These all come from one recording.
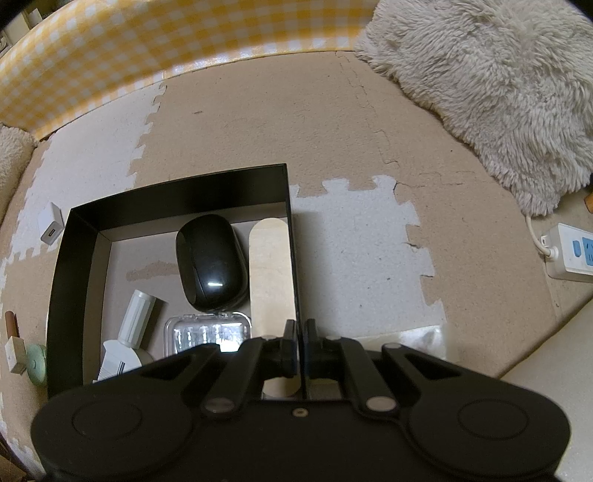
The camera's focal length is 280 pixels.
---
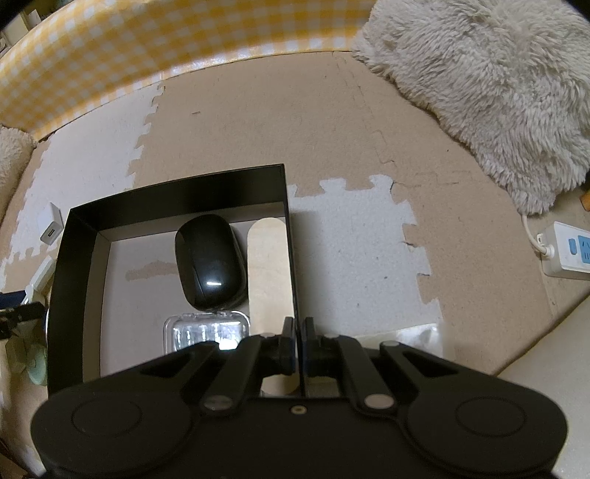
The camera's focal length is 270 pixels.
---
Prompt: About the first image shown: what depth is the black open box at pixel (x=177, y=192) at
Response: That's 190 millimetres.

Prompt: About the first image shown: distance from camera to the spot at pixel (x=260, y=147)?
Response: Looks like 273 millimetres.

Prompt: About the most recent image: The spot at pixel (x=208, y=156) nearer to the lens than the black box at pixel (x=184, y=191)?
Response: no

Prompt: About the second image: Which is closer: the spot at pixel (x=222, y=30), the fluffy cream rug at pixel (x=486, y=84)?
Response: Going with the fluffy cream rug at pixel (x=486, y=84).

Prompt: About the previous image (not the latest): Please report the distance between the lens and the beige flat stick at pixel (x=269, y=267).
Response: I'd estimate 204 millimetres.

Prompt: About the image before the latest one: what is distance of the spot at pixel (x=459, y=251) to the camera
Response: Roughly 220 millimetres.

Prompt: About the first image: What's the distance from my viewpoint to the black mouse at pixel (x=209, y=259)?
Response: The black mouse at pixel (x=209, y=259) sits about 193 millimetres away.

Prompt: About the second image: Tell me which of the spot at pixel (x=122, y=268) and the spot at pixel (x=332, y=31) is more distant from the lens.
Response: The farther one is the spot at pixel (x=332, y=31).

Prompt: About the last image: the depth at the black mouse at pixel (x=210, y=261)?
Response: It's roughly 193 millimetres from the lens.

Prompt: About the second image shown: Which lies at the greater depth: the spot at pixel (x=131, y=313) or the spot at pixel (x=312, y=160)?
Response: The spot at pixel (x=312, y=160) is further away.

